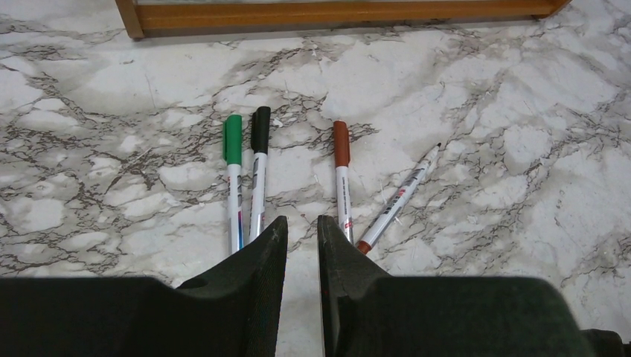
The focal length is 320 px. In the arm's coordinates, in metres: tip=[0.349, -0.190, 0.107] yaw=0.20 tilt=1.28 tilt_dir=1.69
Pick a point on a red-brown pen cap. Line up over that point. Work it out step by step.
Red-brown pen cap: at (340, 130)
Going straight down, the gripper lands at: (274, 256)
Error right in the picture: about 0.049 m
Error up in the picture: about 0.103 m
Picture right, in the arm's axes = (cos(yaw), sin(yaw)) = (cos(0.20), sin(0.20)) = (0.980, 0.199)
Picture up, in the arm's axes = (-sin(yaw), cos(yaw)) = (-0.199, 0.980)
Move = error right * picture right + error up * picture up = 0.049 * (0.980, 0.199) + 0.103 * (-0.199, 0.980) = (0.028, 0.111) m
Goal = tip + move = (0.349, -0.190) + (0.028, 0.111) = (0.377, -0.079) m
Distance to move = sqrt(0.028^2 + 0.111^2) = 0.114 m
Lined up before the move (within 0.02 m)? 0.114 >= 0.02, so no
